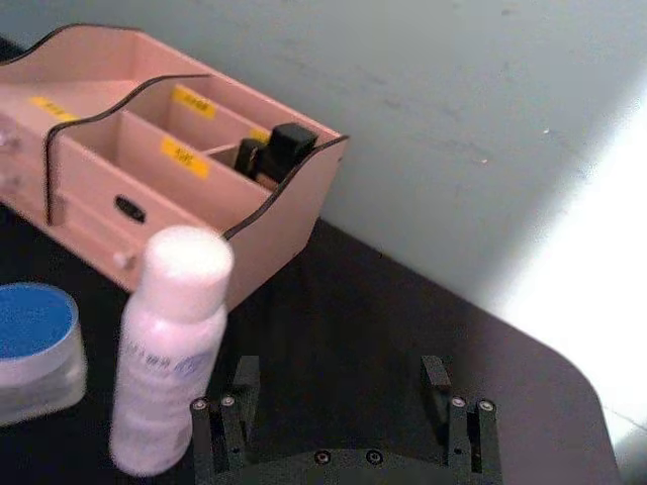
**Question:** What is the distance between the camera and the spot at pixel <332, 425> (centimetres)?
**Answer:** 28.3 centimetres

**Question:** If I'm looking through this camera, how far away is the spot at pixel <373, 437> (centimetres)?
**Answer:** 28.8 centimetres

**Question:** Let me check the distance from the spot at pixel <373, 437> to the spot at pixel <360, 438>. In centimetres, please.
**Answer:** 1.1 centimetres

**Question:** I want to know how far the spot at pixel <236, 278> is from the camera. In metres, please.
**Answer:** 0.309 metres

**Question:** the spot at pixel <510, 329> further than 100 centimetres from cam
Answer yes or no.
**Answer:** No

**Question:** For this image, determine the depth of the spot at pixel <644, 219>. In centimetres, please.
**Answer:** 39.5 centimetres

